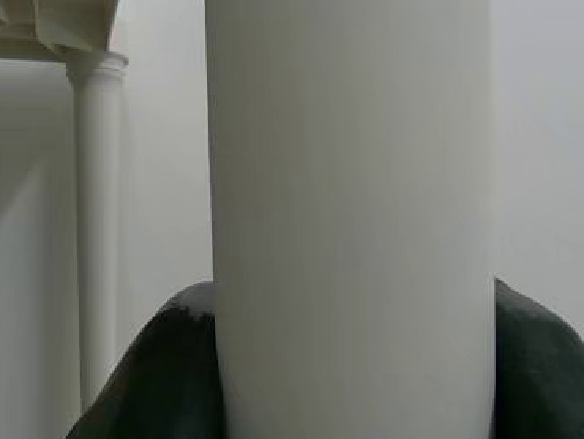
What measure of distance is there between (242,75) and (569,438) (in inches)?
1.90

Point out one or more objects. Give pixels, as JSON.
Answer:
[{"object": "fitted leg", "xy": [95, 217]}]

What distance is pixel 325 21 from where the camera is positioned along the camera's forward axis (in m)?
0.06

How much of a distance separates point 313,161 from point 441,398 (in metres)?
0.03

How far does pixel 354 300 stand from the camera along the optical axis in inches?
2.51

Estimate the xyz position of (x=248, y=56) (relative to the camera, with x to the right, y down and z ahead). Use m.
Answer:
(-0.005, -0.017, 0.067)

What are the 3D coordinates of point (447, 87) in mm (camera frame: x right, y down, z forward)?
(16, -14, 67)

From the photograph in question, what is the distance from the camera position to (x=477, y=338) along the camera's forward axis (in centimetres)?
6.8

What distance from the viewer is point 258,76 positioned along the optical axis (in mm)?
67

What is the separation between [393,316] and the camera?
0.06 metres

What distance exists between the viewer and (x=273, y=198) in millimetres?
66

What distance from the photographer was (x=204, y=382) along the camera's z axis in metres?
0.07

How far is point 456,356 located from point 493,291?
11 millimetres

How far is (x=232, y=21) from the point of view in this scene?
6.8 cm

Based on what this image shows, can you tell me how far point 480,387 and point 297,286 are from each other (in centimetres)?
2.3
